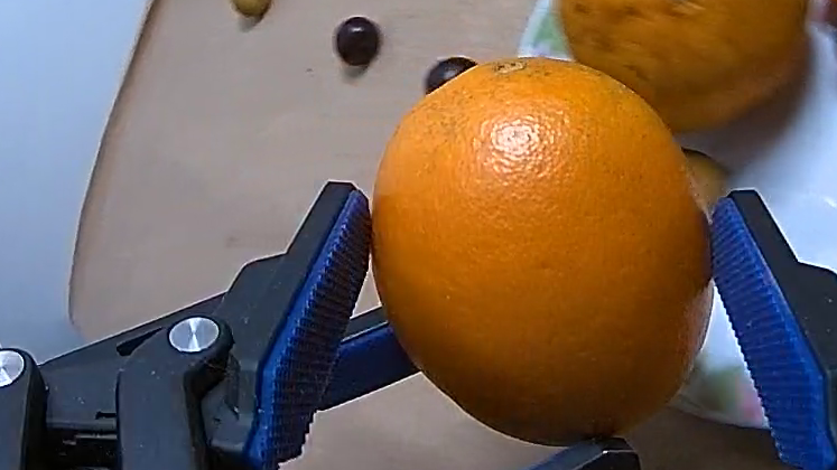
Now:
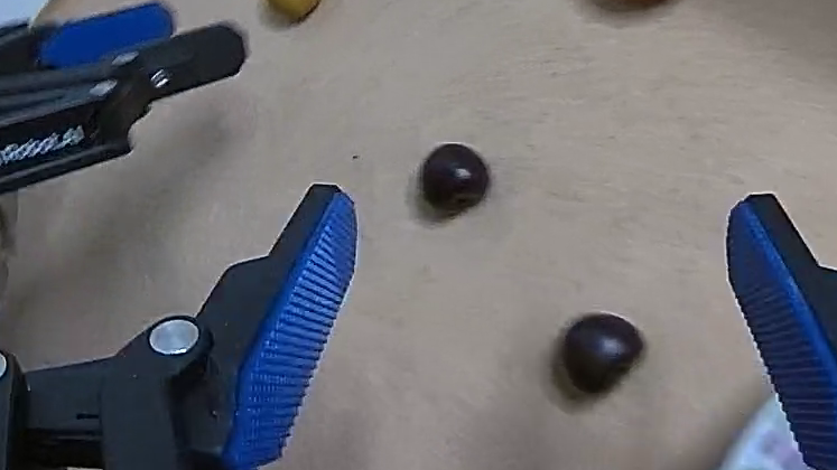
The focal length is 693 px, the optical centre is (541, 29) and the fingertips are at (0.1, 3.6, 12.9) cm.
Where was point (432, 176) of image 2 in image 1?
[341, 42]
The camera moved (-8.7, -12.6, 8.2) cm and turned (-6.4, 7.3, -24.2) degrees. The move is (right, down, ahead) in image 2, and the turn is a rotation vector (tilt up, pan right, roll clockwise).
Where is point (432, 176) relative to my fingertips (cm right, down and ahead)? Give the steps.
Match in image 1: (341, 42)
Lens distortion: small
Without the rotation = (341, 42) rotated by (6.4, -7.3, 24.2) degrees = (271, -142)
Parallax in y = -142 - 176 = -318 px
Pixels from centre = -142 - 29 = -171 px
Depth = (focal length · move down - pixels from centre · move ahead) / parallax = (693 · (-12.6) - (-171) · 8.2) / (-318) = (-8731.8 - (-1402.2)) / (-318) = -7329.6 / (-318) = 23.0 cm
Right of the camera = (x - centre x) · depth / focal length = (432 - 541) · 23.0 / 693 = -3.6 cm
Down from the camera = (y - centre y) · depth / focal length = (176 - 29) · 23.0 / 693 = 4.9 cm
Offset = (right, down, depth) - fingertips = (-3.6, 4.9, 23.0) - (0.1, 3.6, 12.9) = (-3.7, 1.3, 10.1) cm
Between the fingers? no
